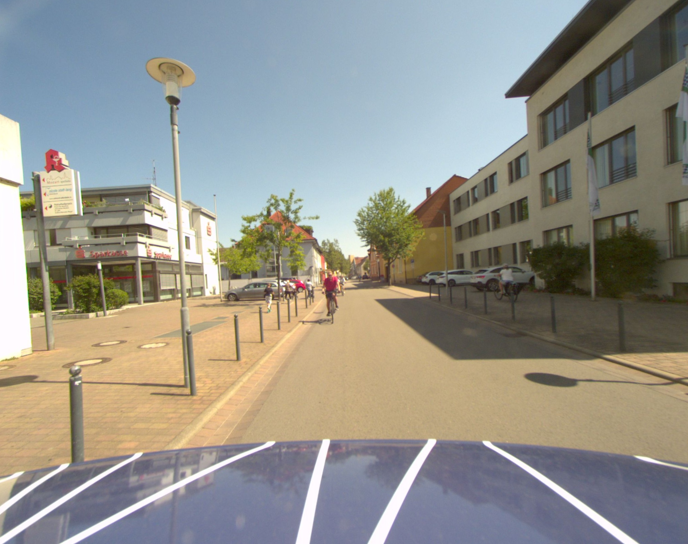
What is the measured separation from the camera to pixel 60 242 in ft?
75.3

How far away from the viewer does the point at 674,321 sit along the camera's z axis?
8.73m

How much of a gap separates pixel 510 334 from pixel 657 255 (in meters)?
7.20

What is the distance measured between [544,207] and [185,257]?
28.1 m

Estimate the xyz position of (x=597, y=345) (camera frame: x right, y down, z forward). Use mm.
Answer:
(5374, 1565, 6938)

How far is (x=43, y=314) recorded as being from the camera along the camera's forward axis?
22.9ft

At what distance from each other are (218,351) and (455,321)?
7.96 m

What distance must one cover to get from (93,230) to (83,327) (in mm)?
15144

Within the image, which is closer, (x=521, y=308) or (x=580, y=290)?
(x=521, y=308)

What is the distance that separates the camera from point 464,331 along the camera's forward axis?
933 cm

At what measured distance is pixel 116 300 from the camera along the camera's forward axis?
61.3 ft

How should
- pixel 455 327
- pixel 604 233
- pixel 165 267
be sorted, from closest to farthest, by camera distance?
pixel 455 327 < pixel 604 233 < pixel 165 267

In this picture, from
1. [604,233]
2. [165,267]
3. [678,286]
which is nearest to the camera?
[678,286]

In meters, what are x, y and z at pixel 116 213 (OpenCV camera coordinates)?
(-17.50, -4.46, 23.13)

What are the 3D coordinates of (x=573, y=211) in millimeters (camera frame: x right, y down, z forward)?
(11198, -2946, 16186)

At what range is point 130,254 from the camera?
2124 cm

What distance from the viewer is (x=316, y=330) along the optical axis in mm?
10234

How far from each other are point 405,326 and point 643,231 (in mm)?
10111

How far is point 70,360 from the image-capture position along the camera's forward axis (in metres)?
6.79

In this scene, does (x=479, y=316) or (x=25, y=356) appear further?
(x=479, y=316)

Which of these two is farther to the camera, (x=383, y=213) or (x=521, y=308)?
(x=383, y=213)

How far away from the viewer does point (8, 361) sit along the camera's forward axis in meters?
6.22

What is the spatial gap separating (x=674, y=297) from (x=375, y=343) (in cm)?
1109
